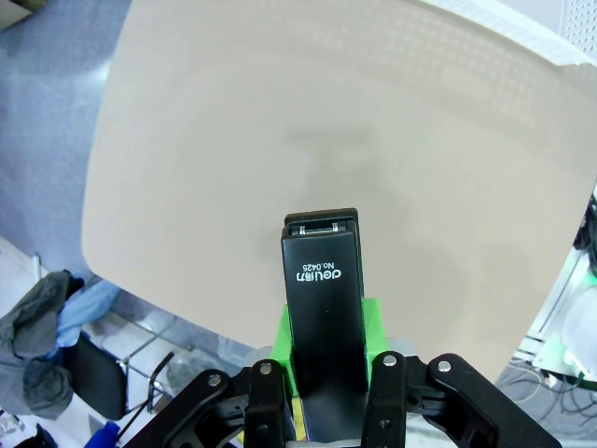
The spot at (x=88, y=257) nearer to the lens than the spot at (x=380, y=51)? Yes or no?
no
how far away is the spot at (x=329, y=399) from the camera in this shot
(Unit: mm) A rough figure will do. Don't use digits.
one hundred twenty-three millimetres
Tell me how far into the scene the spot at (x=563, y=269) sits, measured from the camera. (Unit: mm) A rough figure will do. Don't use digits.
four hundred thirty-eight millimetres
